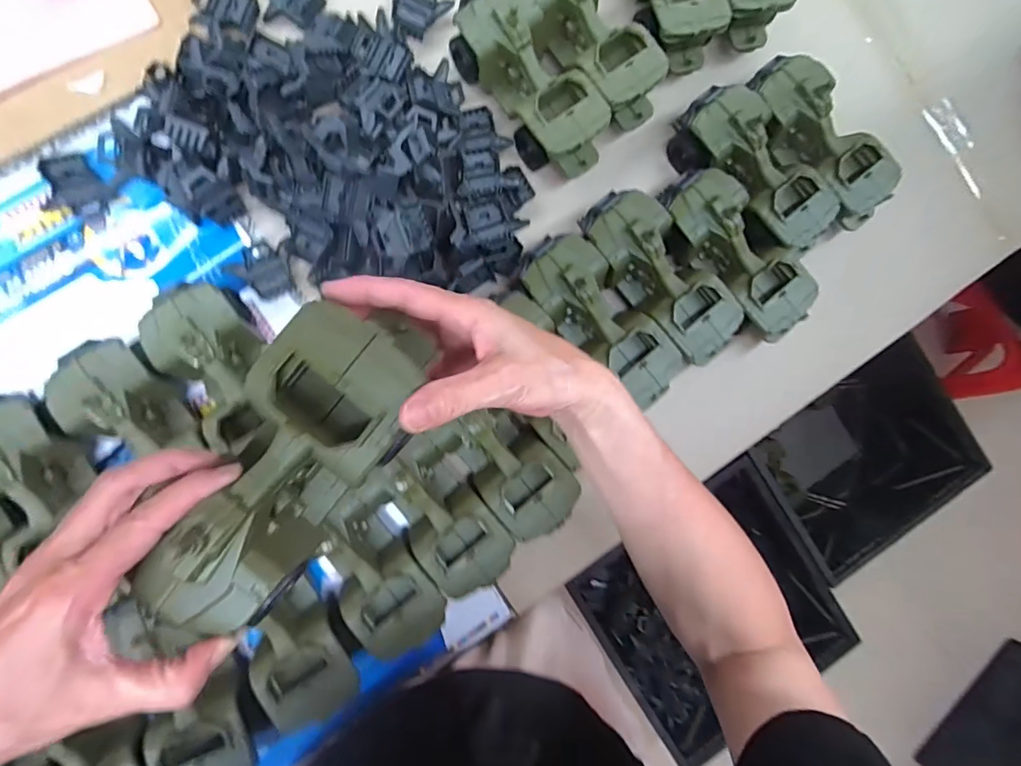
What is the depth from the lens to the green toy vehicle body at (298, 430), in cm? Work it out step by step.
Opposite edges: (209, 286), (209, 635)
True size across the line of sight ≈ 18.0 cm
Size in pixels = 635 - 286 = 349 px
Focal length ≈ 500 px
Depth = focal length × true size / size in pixels = 500 × 18.0 / 349 = 25.8 cm
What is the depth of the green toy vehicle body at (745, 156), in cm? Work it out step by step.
Opposite edges: (691, 106), (822, 237)
True size across the line of sight ≈ 19.5 cm
Size in pixels = √((822 - 691)² + (237 - 106)²) = 185 px
Depth = focal length × true size / size in pixels = 500 × 19.5 / 185 = 52.7 cm
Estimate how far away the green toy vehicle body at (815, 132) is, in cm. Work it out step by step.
Opposite edges: (768, 62), (876, 209)
True size across the line of sight ≈ 19.3 cm
Size in pixels = √((876 - 768)² + (209 - 62)²) = 182 px
Depth = focal length × true size / size in pixels = 500 × 19.3 / 182 = 53.0 cm
